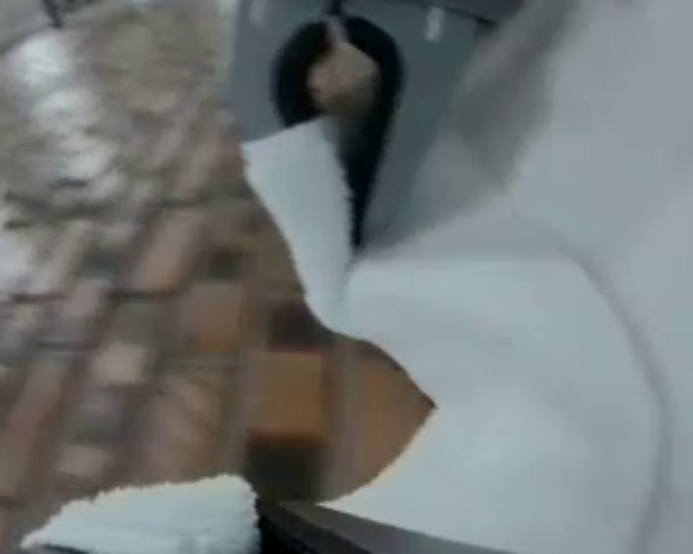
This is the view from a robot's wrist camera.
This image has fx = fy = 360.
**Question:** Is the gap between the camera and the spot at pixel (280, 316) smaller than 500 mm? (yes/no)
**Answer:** Yes.

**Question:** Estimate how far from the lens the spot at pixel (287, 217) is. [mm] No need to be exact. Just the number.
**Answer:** 150

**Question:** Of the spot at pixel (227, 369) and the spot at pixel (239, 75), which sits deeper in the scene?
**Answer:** spot at pixel (227, 369)

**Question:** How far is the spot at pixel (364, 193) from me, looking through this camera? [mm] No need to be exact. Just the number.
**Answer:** 156

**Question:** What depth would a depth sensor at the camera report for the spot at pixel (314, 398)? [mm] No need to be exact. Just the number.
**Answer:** 211

